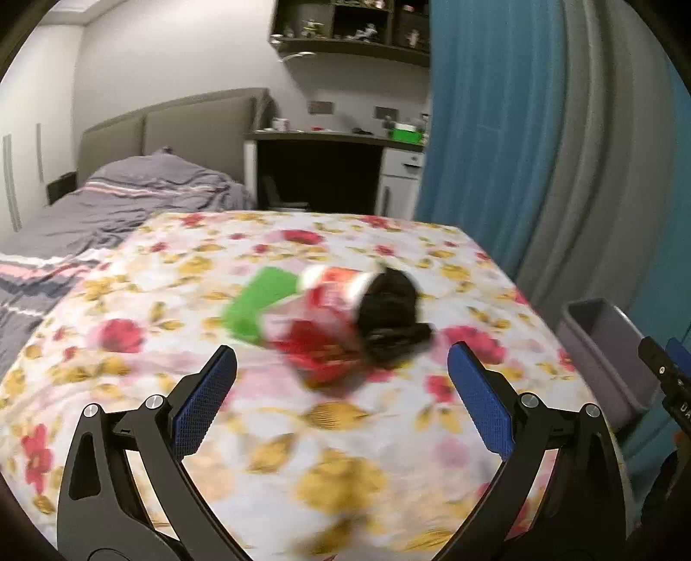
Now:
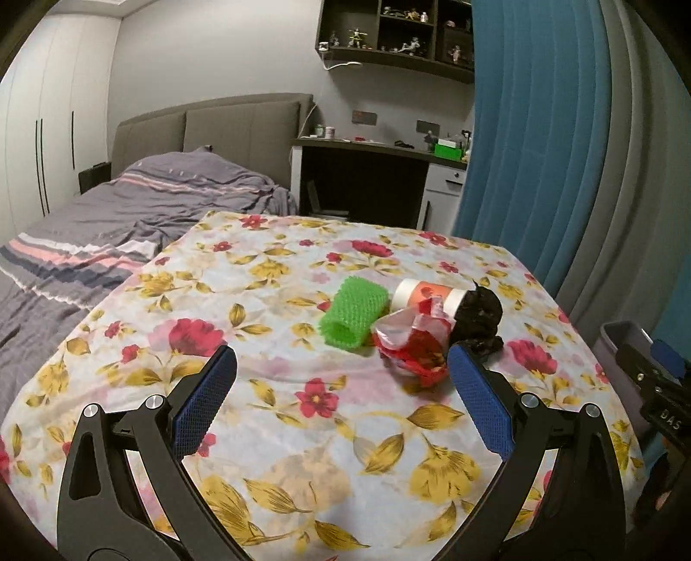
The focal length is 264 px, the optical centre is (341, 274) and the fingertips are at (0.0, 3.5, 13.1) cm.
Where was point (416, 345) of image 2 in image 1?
[304, 337]
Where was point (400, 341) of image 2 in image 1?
[283, 332]
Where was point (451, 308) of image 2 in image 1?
[352, 294]
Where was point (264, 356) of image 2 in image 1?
[172, 350]
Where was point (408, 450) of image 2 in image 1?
[298, 451]
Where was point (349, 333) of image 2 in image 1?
[250, 325]
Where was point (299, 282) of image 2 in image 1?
[219, 276]
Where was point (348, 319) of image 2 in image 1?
[250, 311]
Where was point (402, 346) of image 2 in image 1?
[286, 338]
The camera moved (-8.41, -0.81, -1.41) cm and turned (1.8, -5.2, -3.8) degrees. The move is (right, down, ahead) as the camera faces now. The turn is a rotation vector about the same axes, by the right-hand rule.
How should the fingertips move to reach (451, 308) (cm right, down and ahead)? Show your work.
Match in image 1: (352, 294)
Lens distortion: too large to triangulate
Estimated depth ≈ 26.5 cm
Right of the camera ≈ 11.8 cm
Down from the camera ≈ 3.7 cm
From the fingertips = (right, down, depth) - fingertips = (11.8, 3.7, 26.5) - (0.0, 3.5, 13.1) = (11.8, 0.2, 13.4) cm
If I closed now, would that point be between the fingertips? no
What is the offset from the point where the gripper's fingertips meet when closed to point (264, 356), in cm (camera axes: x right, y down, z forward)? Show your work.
Match in image 1: (172, 350)
Lens distortion: too large to triangulate
Estimated depth ≈ 26.2 cm
Right of the camera ≈ -8.2 cm
Down from the camera ≈ 8.7 cm
From the fingertips = (right, down, depth) - fingertips = (-8.2, 8.7, 26.2) - (0.0, 3.5, 13.1) = (-8.2, 5.2, 13.1) cm
If I closed now, would that point be between the fingertips? no
